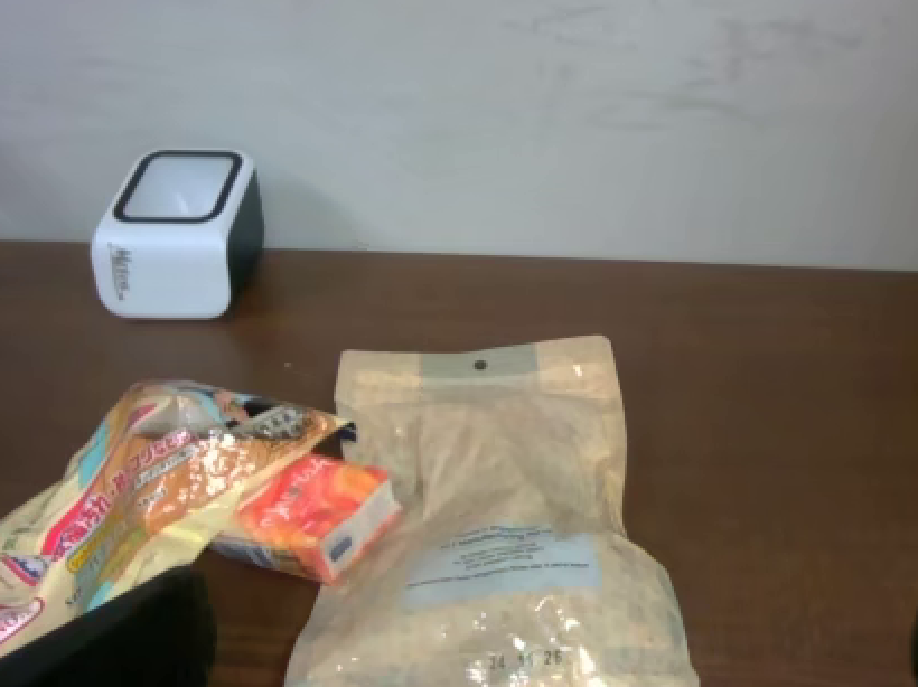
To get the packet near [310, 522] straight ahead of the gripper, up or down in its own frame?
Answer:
In the gripper frame, the vertical direction toward the packet near [310, 522] is down.
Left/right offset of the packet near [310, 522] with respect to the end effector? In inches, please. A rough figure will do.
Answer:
My estimate is 4 inches to the left.
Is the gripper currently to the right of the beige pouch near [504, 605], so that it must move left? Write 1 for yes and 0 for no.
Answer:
1
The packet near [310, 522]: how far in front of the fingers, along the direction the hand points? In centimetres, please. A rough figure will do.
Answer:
Approx. 17 centimetres.
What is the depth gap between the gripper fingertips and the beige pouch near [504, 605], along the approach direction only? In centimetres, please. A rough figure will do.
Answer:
Roughly 13 centimetres ahead of the tips.
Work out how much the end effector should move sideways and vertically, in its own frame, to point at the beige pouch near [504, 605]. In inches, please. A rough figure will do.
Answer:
Shift 1 inch to the left and 5 inches down.
